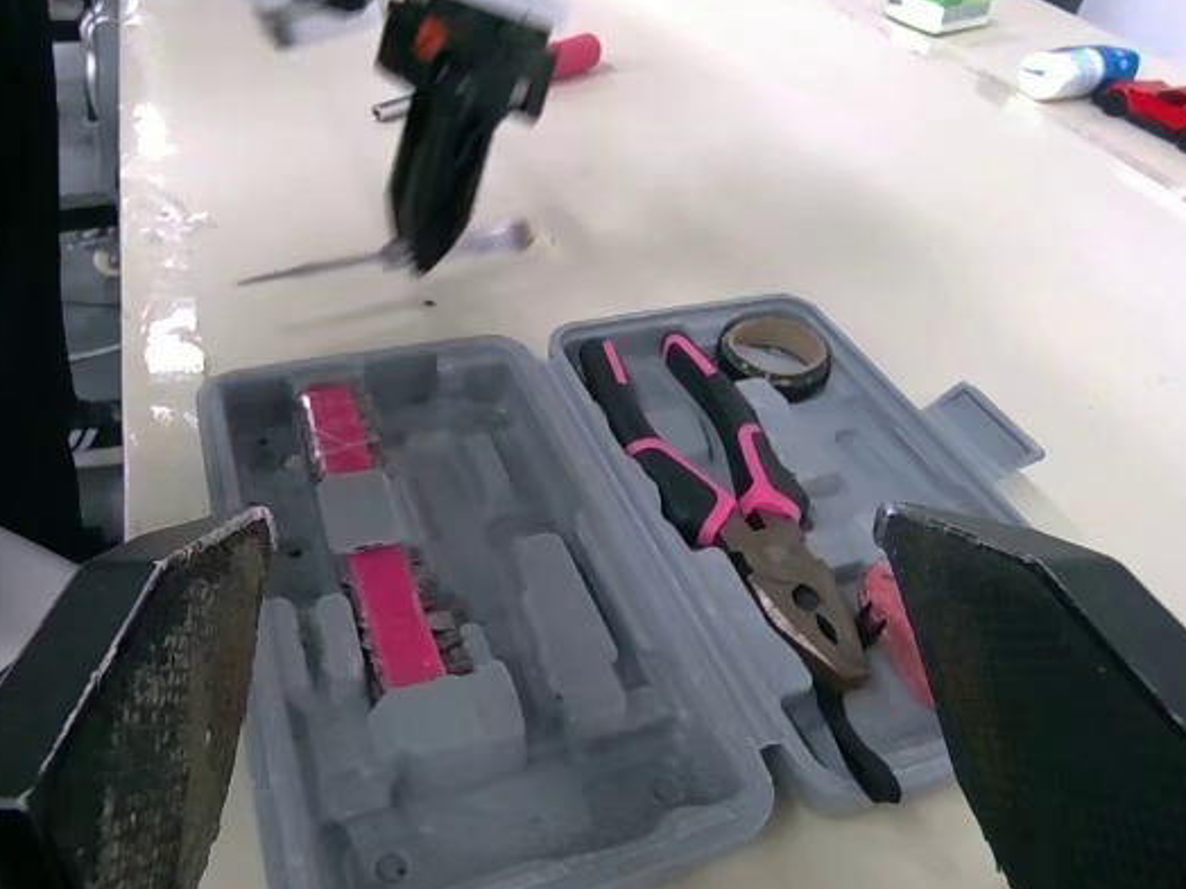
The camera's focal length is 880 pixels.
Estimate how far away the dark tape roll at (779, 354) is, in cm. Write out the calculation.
Actual span ≈ 4.4 cm
Edge pixels: (722, 332), (829, 374)
Apparent span = √((829 − 722)² + (374 − 332)²) = 115 px
Distance from the camera = focal length × actual span ÷ apparent span = 880 × 4.4 ÷ 115 = 33.7 cm
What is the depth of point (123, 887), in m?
0.062
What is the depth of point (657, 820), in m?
0.212
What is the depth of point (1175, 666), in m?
0.062
